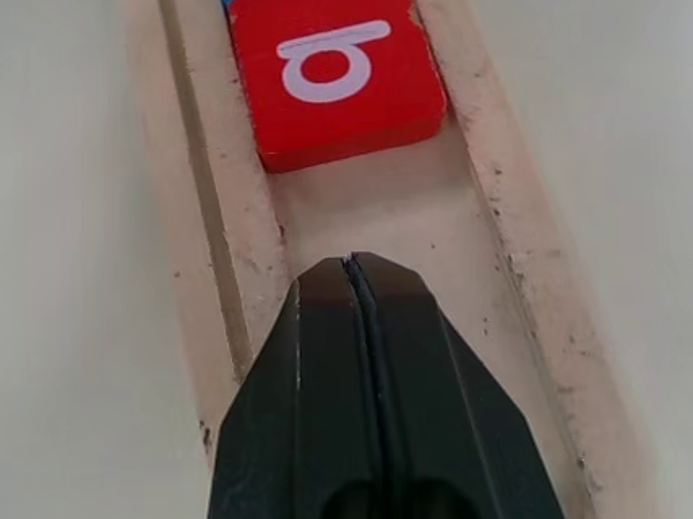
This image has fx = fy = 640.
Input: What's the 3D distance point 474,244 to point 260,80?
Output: approx 4 centimetres
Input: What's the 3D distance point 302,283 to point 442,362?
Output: approx 2 centimetres
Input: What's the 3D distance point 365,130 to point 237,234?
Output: approx 3 centimetres
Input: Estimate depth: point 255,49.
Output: Approximately 10 centimetres.
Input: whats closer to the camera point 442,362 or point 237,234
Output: That's point 442,362.
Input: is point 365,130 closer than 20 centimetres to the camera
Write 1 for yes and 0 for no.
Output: 1
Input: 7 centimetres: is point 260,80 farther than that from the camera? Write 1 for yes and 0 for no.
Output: 1
